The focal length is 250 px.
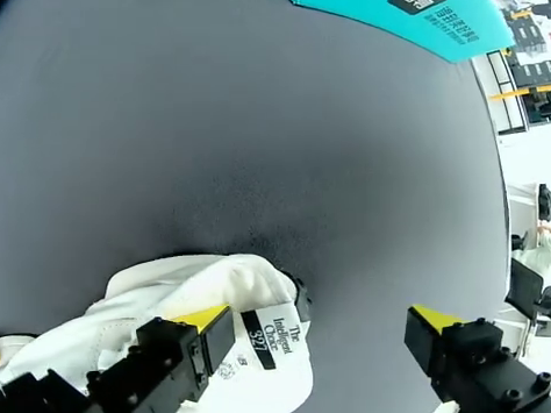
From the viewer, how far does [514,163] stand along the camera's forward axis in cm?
165.3

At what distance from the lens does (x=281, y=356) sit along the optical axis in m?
0.118

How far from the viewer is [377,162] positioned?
0.220 m

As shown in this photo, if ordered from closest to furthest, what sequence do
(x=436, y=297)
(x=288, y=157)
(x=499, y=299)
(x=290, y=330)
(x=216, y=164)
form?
(x=290, y=330), (x=216, y=164), (x=288, y=157), (x=436, y=297), (x=499, y=299)

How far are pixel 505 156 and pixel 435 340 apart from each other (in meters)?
3.010

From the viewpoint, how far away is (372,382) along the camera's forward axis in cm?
21.1

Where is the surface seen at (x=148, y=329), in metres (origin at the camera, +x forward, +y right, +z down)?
(0.071, -0.048, 0.042)

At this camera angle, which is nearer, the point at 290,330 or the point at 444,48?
the point at 290,330

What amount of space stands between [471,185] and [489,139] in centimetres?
23.4

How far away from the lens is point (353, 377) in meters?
0.200

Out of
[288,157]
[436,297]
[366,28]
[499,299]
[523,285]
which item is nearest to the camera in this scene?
[288,157]

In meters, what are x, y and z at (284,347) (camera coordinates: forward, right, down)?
(0.117, 0.002, 0.076)

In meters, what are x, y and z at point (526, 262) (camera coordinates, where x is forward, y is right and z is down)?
(1.110, 1.935, 0.421)

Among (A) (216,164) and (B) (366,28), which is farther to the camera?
(B) (366,28)

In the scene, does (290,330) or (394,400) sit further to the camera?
(394,400)

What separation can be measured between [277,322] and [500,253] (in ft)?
2.117

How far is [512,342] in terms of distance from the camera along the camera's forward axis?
169.7 centimetres

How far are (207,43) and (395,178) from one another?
0.219 m

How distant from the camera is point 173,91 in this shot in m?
0.145

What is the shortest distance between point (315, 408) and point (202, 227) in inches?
8.04

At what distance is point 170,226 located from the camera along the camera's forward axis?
0.145 meters

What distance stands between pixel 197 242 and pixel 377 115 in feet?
0.674

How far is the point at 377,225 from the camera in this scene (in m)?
0.217
